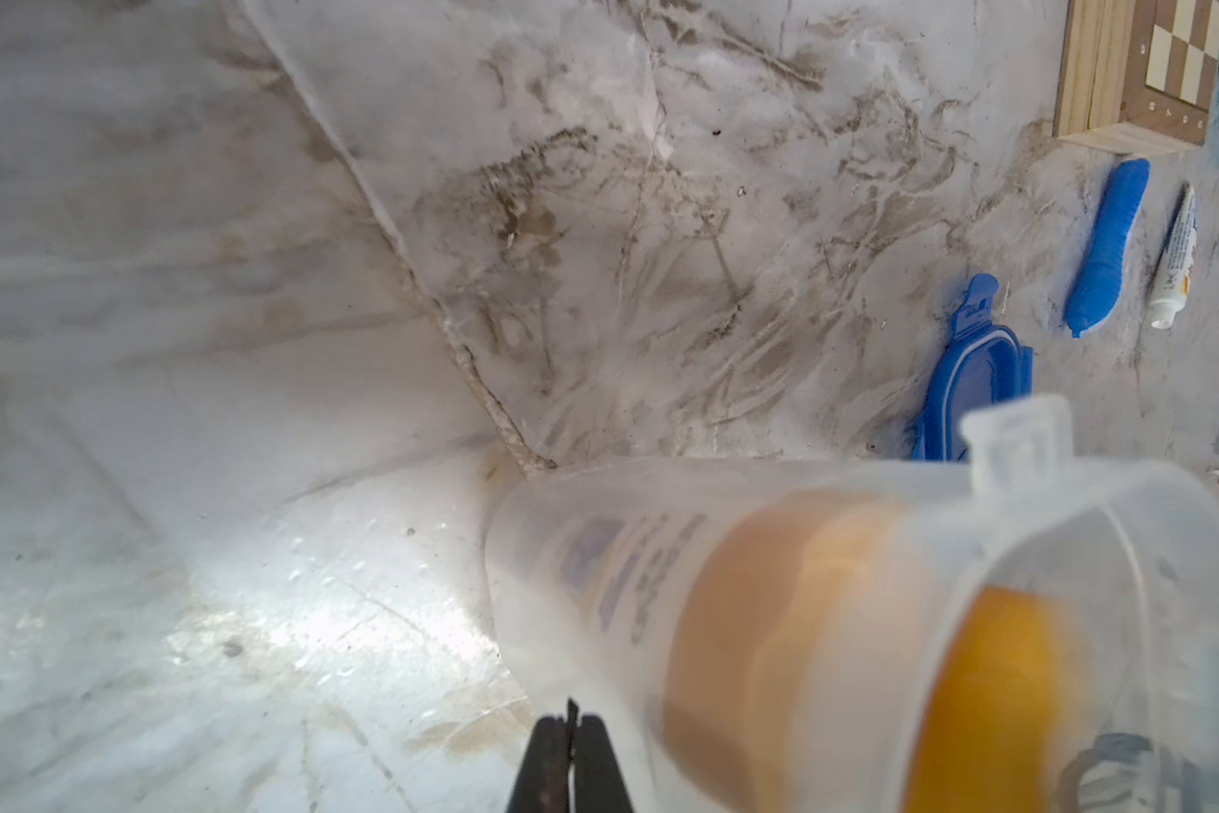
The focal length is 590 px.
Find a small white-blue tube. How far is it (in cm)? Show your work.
Location: (1172, 260)
Edge pixels: (1159, 329), (1196, 193)
Size in the image = √((1196 - 1159)² + (329 - 193)²) = 141 px
Physical size ≈ 10.2 cm
Depth = focal length · physical size / size in the image = 590 · 10.2 / 141 = 42.7 cm
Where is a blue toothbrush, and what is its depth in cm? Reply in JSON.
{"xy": [1104, 249], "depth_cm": 35.5}
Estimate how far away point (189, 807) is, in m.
0.14
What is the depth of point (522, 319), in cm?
17.1
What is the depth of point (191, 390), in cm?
13.2
